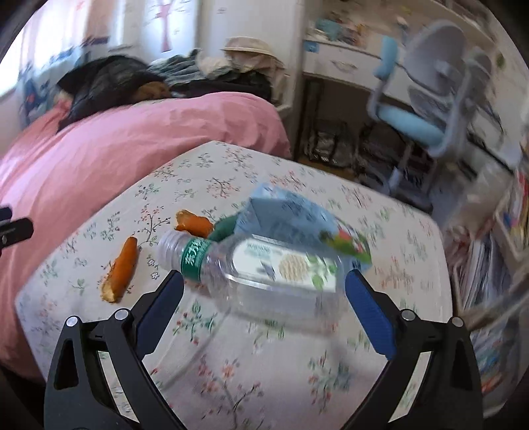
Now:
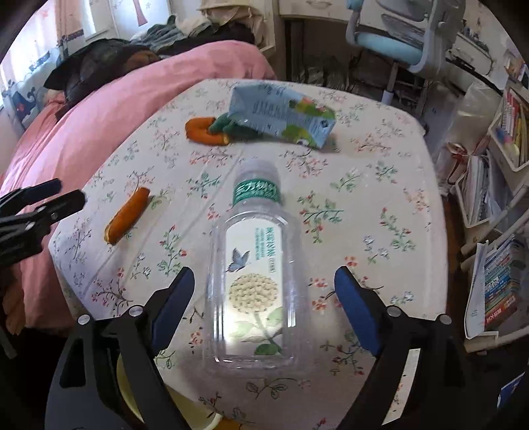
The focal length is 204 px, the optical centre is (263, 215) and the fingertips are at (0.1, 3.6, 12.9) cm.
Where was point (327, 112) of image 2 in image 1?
[364, 251]
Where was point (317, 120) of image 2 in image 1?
[348, 259]
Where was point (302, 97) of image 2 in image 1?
[337, 227]
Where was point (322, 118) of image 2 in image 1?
[355, 258]
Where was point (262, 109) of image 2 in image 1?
[281, 231]
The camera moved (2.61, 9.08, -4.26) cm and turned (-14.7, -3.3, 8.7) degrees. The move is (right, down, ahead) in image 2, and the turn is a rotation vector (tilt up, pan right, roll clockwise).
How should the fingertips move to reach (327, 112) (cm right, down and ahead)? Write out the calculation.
Same point in image 1: (364, 251)
Lens distortion: too large to triangulate
Depth ≈ 19.8 cm
Right of the camera ≈ 7.1 cm
Down from the camera ≈ -11.3 cm
From the fingertips = (right, down, depth) − fingertips = (7.1, -11.3, 19.8) − (0.1, 3.6, 12.9) = (7.0, -14.9, 6.9) cm
Would closing now pinch that exact spot? no
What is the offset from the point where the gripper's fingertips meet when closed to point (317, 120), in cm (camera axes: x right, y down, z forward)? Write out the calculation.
Same point in image 1: (348, 259)
Lens distortion: too large to triangulate
Depth ≈ 20.8 cm
Right of the camera ≈ 6.1 cm
Down from the camera ≈ -10.7 cm
From the fingertips = (right, down, depth) − fingertips = (6.1, -10.7, 20.8) − (0.1, 3.6, 12.9) = (6.0, -14.3, 7.9) cm
Would closing now pinch that exact spot? no
